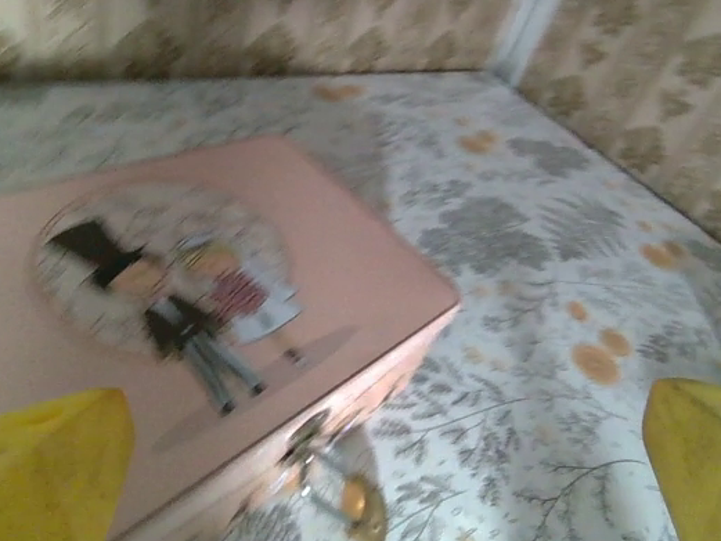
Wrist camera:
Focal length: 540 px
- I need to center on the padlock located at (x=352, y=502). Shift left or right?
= left
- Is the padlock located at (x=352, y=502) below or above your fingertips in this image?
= below
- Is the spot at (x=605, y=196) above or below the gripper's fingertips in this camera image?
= above
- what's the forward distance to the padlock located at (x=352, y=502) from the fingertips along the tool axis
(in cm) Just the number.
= 10.4
